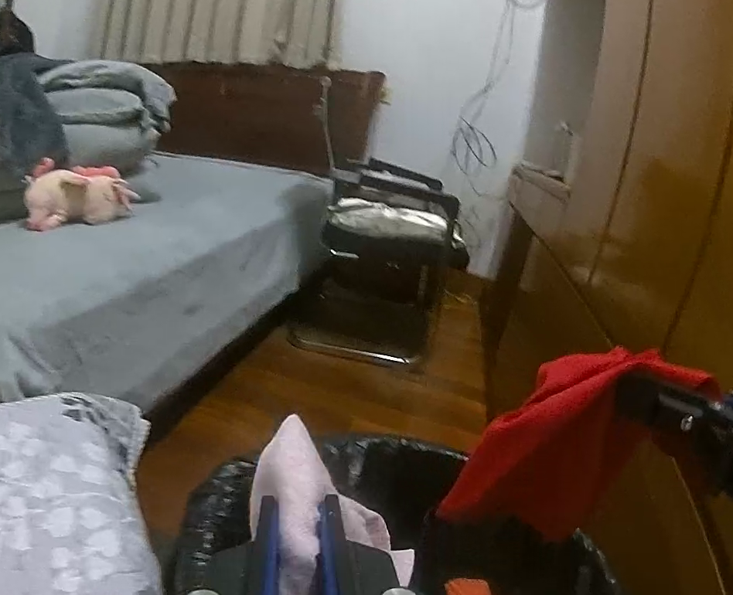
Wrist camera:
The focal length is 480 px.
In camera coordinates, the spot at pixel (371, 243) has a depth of 148.6 centimetres.
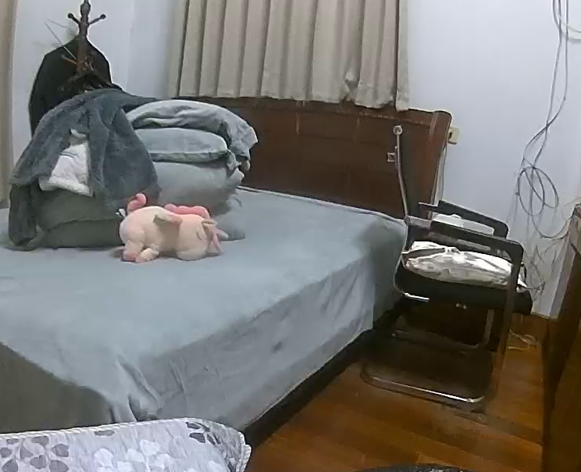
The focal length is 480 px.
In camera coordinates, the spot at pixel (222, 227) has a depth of 157.9 centimetres.
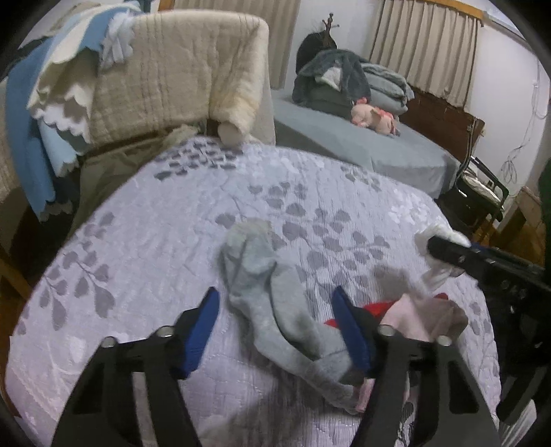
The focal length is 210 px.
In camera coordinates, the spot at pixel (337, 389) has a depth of 9.9 centimetres.
